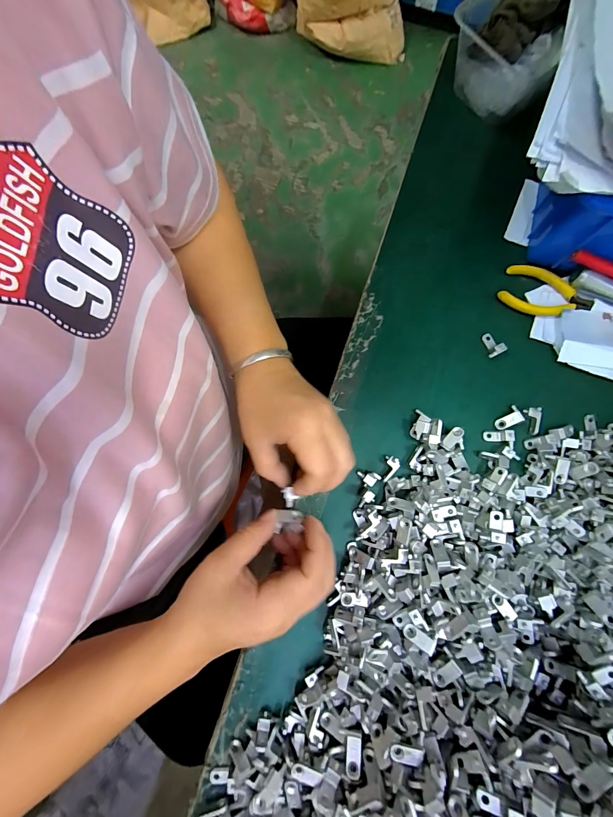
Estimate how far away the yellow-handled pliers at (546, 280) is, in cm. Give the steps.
Edge pixels: (505, 273), (574, 299)
Real size across the view ≈ 7.1 cm
Apparent size = √((574 - 505)² + (299 - 273)²) = 74 px
Focal length ≈ 320 px
Distance from the camera = focal length · real size / apparent size = 320 · 7.1 / 74 = 30.7 cm
